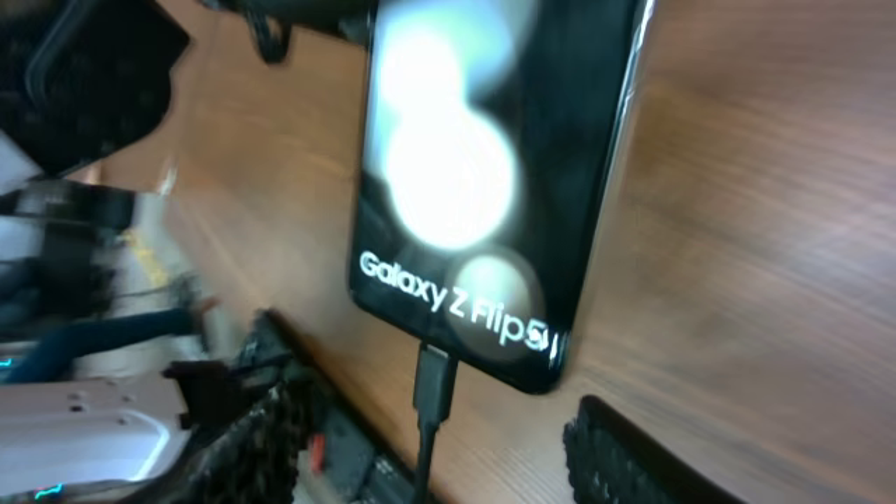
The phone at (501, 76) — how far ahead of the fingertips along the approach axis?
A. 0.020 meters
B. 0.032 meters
B

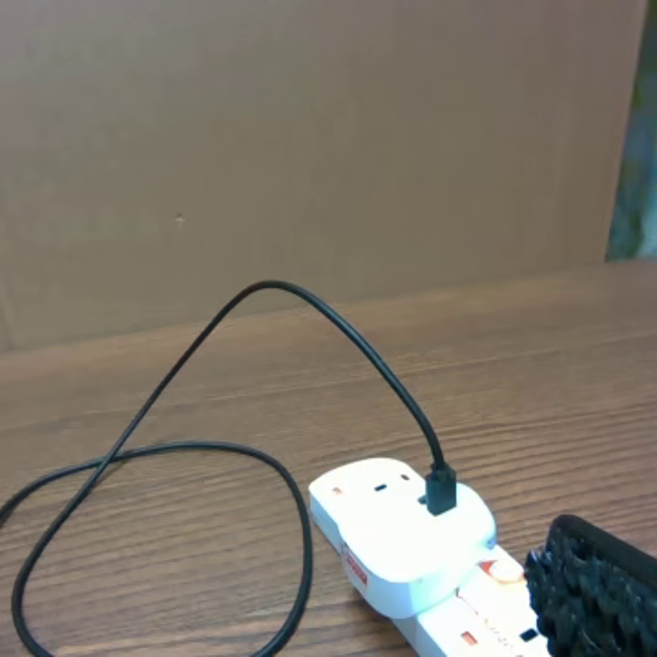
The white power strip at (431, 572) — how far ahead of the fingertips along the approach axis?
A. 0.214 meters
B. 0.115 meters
B

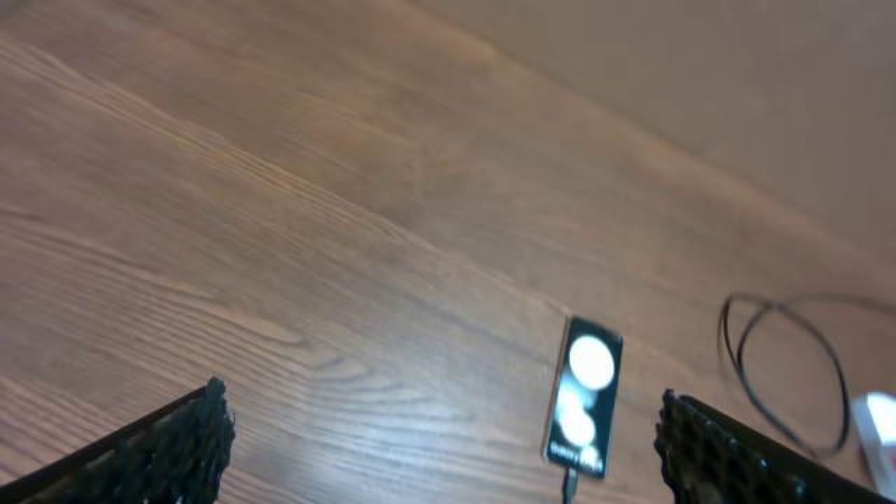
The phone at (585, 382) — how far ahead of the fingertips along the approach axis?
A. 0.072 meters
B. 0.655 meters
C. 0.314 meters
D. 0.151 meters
C

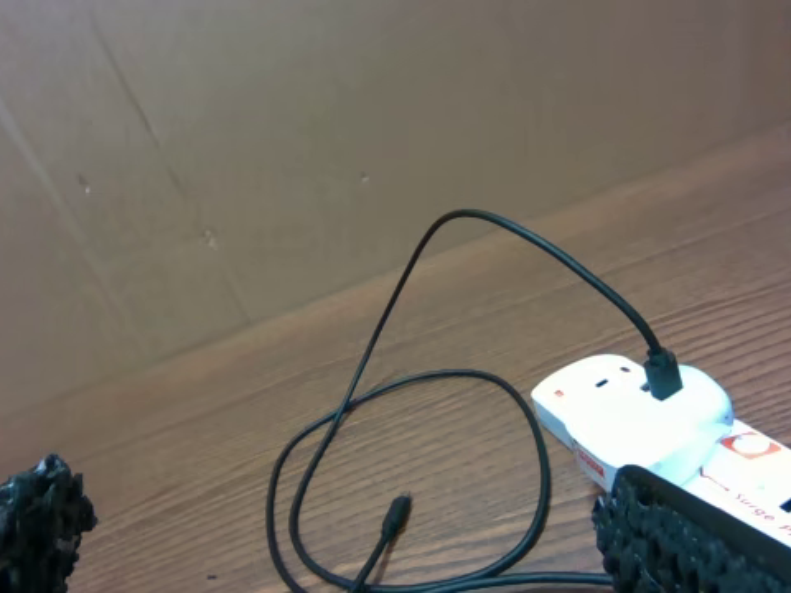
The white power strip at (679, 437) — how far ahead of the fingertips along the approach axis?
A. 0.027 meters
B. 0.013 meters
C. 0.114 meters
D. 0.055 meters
C

